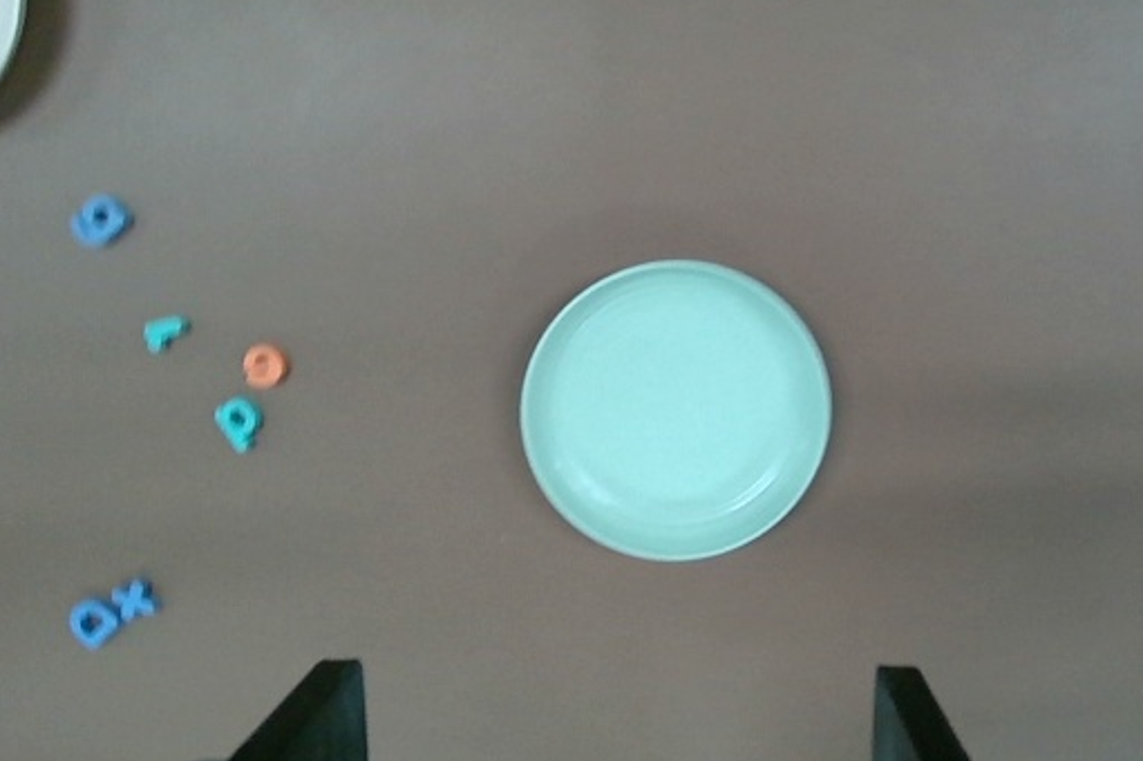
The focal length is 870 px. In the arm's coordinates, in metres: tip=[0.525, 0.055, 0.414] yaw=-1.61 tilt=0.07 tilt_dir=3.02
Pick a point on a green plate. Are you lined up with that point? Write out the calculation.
Green plate: at (676, 379)
Spot straight below the gripper: (666, 348)
Gap right in the image ≈ 0.007 m
Gap up in the image ≈ -0.021 m
Image right, in the arm's axes = (cos(yaw), sin(yaw)) = (cos(-1.61), sin(-1.61)) = (-0.039, -0.999)
Image up, in the arm's axes = (-sin(yaw), cos(yaw)) = (0.999, -0.039)
Move = gap right · image right + gap up · image up = 0.007 · (-0.039, -0.999) + (-0.021) · (0.999, -0.039) = (-0.021, -0.006) m
Target = tip + move = (0.525, 0.055) + (-0.021, -0.006) = (0.504, 0.049) m
Length of the move = √((-0.021)² + (-0.006)²) = 0.022 m
Lined up (within 0.02 m)? 0.022 ≥ 0.02, so no
